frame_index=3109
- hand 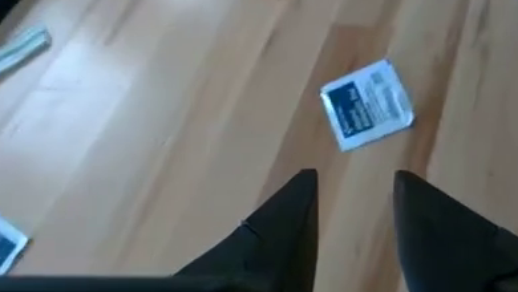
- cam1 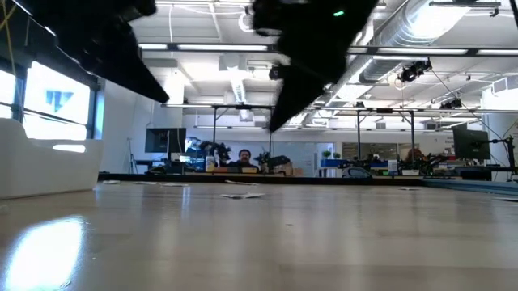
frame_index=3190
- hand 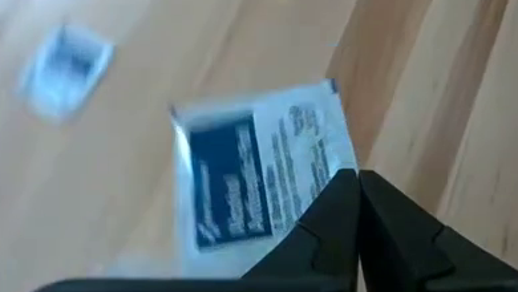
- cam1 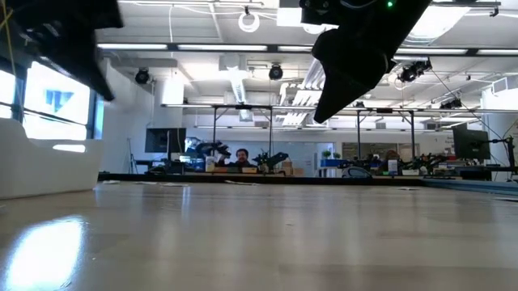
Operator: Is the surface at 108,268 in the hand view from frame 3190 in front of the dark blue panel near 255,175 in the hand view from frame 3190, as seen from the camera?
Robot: No
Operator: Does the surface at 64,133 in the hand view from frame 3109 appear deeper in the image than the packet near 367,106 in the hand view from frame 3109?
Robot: Yes
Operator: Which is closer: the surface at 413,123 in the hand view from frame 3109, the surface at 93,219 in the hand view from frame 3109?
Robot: The surface at 413,123 in the hand view from frame 3109
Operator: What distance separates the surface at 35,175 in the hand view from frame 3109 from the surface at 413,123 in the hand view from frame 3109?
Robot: Roughly 25.8 centimeters
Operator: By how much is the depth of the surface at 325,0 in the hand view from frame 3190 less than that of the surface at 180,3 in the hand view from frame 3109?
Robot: 9.1 centimeters
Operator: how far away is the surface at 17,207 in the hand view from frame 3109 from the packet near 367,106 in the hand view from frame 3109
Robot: Roughly 24.2 centimeters
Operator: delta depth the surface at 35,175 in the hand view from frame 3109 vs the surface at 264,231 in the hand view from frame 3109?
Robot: Roughly 25.0 centimeters
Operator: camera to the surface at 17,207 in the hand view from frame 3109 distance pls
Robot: Roughly 31.4 centimeters
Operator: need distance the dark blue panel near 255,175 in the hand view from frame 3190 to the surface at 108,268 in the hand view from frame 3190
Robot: Roughly 17.0 centimeters
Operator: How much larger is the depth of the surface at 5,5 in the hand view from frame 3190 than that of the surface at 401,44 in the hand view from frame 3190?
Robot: Roughly 8.0 centimeters
